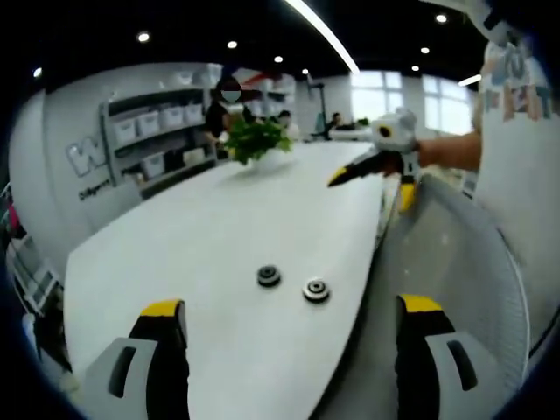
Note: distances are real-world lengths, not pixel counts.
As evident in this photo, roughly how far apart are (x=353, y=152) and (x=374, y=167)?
1010 mm

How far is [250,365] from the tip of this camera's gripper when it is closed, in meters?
0.168

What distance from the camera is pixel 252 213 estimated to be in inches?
22.31

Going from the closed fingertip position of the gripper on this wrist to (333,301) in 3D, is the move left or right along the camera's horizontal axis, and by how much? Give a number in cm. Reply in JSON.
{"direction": "right", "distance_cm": 7.2}

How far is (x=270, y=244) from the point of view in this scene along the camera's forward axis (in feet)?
1.384

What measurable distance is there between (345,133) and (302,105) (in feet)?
7.779

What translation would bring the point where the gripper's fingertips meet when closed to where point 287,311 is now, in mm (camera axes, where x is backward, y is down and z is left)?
(-149, 93, 2)

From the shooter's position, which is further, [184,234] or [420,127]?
[420,127]

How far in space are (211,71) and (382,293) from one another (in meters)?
3.192

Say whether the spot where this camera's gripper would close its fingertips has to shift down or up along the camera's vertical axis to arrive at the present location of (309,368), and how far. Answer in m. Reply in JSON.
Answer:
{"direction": "down", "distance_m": 0.139}

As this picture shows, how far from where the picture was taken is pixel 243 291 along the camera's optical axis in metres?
0.307

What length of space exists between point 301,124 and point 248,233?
5.141 m

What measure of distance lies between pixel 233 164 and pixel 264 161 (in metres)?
0.499

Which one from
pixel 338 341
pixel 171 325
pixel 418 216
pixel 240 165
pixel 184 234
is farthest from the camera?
pixel 240 165

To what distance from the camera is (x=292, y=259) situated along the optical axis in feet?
1.216

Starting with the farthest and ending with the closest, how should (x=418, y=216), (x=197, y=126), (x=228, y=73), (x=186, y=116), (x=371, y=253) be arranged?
(x=228, y=73) → (x=197, y=126) → (x=186, y=116) → (x=371, y=253) → (x=418, y=216)

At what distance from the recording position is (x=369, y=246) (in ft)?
1.216

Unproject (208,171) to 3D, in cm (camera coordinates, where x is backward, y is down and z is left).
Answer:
(-123.2, -30.8, 56.2)

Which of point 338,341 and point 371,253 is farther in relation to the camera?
point 371,253

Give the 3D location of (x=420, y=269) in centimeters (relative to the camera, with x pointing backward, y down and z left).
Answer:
(-21.3, 8.0, -19.6)

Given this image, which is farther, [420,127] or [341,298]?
[420,127]

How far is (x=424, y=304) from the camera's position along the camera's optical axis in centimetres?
7.6

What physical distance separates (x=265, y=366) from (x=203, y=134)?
322.6 centimetres

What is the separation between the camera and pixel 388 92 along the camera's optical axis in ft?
11.774

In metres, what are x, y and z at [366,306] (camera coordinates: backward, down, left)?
(-0.278, 0.162, -0.140)

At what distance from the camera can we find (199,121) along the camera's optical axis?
2.017 metres

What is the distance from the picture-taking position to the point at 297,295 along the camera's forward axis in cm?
29.0
